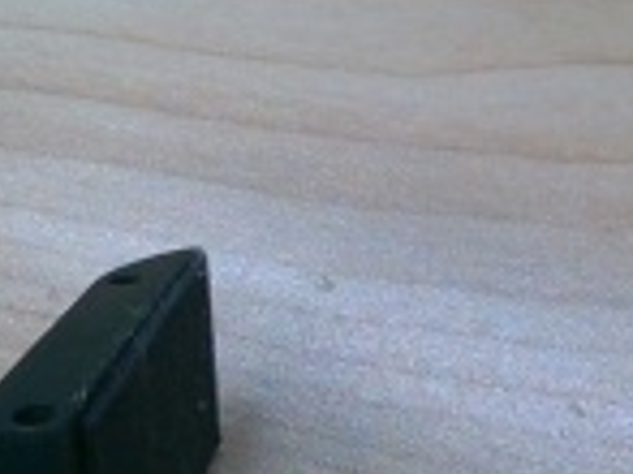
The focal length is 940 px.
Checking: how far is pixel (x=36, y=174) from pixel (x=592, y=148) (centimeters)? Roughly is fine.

7

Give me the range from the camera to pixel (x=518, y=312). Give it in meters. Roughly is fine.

0.11

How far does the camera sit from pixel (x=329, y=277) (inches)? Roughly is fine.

5

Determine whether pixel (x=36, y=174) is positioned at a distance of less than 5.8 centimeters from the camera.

no

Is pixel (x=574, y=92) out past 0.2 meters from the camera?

no

